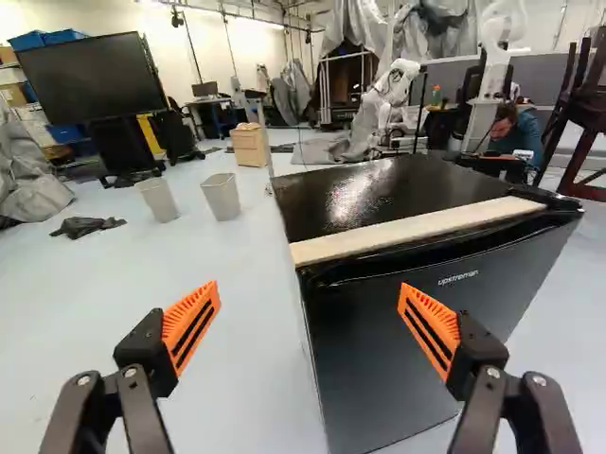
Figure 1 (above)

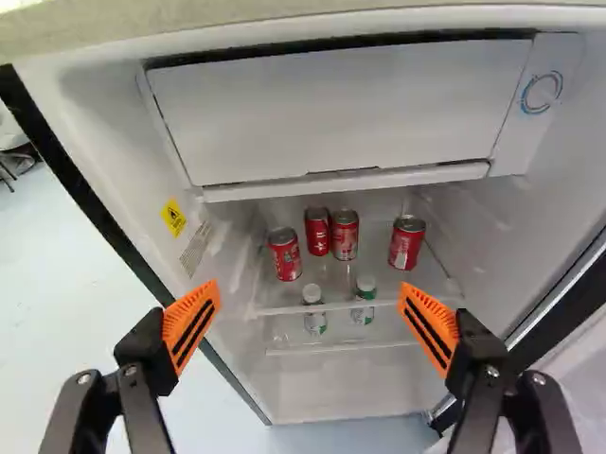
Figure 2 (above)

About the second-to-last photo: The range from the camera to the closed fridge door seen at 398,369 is 0.46 meters.
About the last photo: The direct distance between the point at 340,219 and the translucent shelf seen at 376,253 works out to 0.16 meters.
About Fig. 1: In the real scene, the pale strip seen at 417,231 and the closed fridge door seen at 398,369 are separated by 0.30 meters, point to point.
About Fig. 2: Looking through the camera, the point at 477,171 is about 0.26 meters away.
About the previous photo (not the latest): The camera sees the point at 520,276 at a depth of 0.39 meters.
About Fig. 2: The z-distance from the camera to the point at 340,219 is 0.45 meters.
